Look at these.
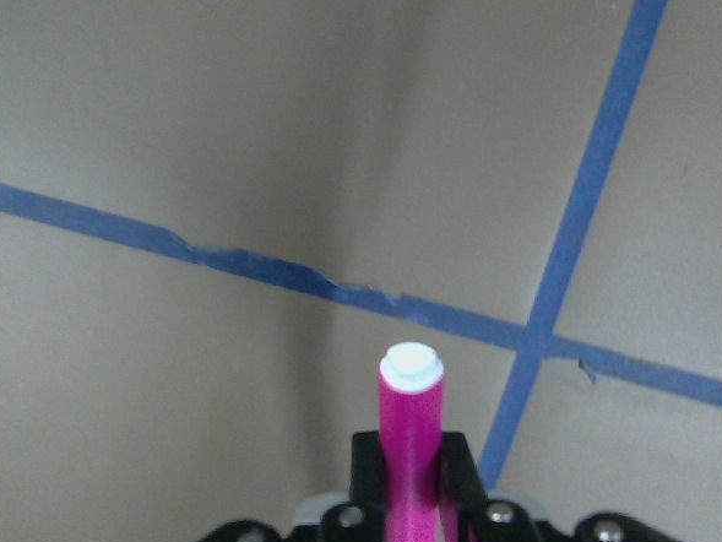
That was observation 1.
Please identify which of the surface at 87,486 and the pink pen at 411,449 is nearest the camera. The pink pen at 411,449
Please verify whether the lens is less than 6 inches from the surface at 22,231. No
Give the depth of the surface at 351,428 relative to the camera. 8.7 inches
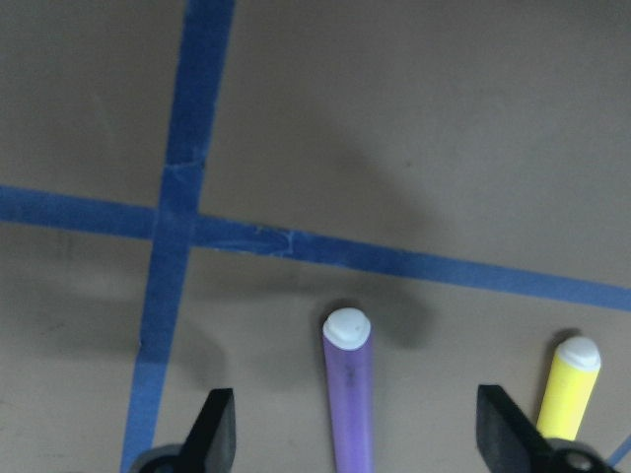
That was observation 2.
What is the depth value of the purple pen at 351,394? 6.7 inches
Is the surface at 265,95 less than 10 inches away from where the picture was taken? Yes
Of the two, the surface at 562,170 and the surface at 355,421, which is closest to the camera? The surface at 562,170
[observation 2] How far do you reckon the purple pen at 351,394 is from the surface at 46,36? 5.7 inches
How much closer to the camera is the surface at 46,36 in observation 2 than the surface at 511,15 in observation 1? 2.9 inches
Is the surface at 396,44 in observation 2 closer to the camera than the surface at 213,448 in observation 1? Yes
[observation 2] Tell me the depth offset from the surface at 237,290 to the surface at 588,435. 3.4 inches
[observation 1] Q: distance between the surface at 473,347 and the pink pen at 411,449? 2.9 inches
